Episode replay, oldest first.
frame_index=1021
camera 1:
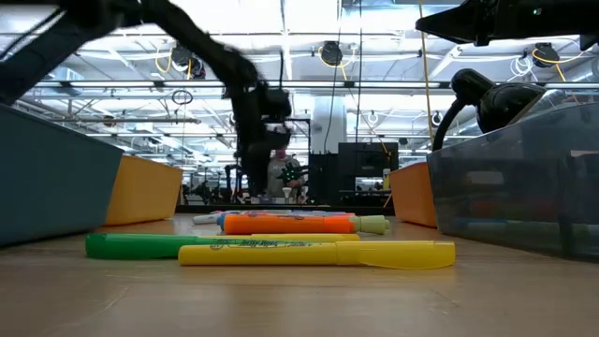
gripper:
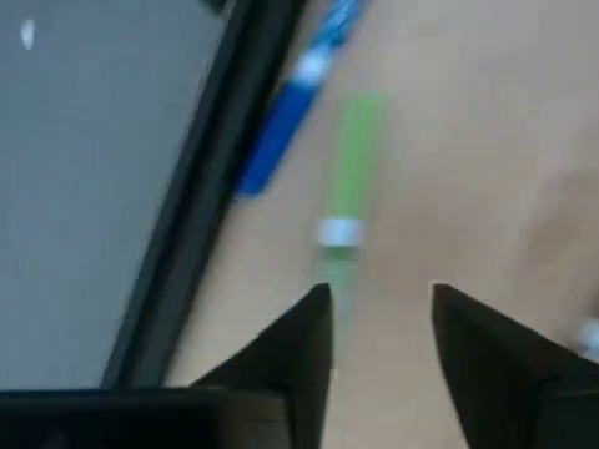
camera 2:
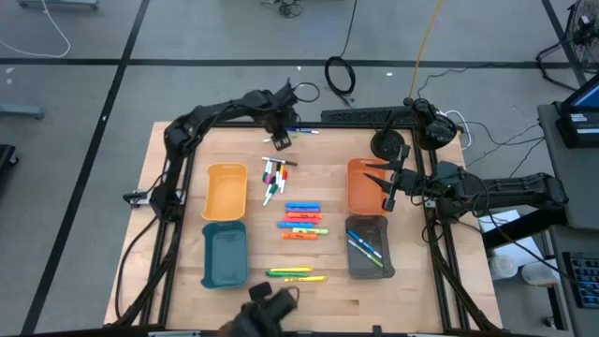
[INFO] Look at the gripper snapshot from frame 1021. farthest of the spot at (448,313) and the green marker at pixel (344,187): the green marker at pixel (344,187)
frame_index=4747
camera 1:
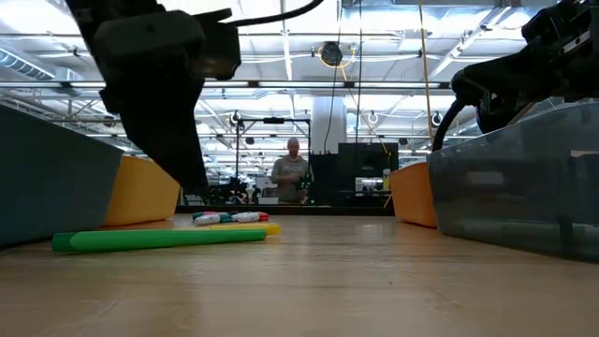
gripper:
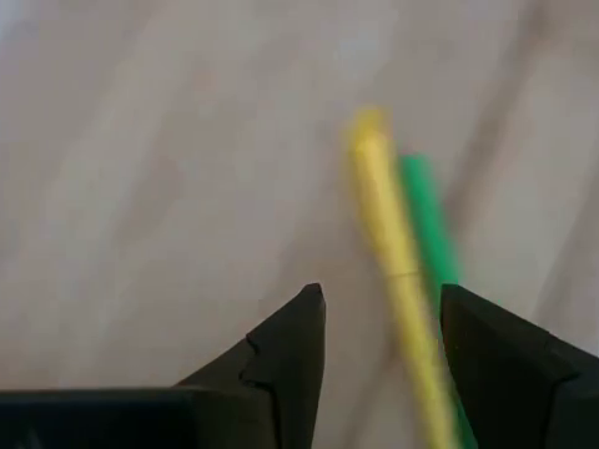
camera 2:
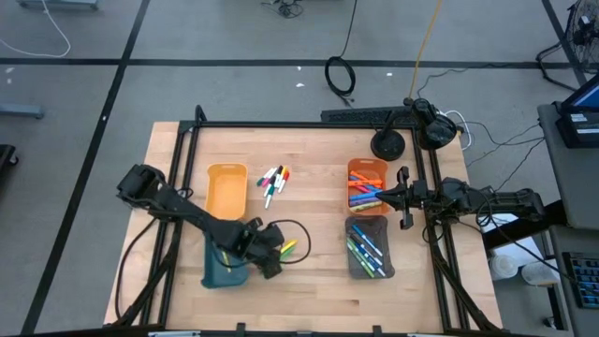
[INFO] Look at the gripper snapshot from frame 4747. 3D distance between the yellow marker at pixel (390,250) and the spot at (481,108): 6.7 centimetres
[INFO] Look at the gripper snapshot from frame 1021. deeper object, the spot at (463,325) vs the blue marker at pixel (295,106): the blue marker at pixel (295,106)
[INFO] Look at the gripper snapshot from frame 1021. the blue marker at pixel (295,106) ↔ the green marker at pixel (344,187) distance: 3.4 centimetres
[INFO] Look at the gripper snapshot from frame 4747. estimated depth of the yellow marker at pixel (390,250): 13.6 centimetres
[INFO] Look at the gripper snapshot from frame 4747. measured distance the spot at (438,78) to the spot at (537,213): 6.4 centimetres
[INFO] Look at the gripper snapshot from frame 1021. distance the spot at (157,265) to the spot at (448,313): 10.7 centimetres
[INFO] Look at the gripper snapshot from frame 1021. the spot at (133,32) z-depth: 16.1 centimetres
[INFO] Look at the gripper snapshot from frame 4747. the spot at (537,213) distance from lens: 14.1 centimetres
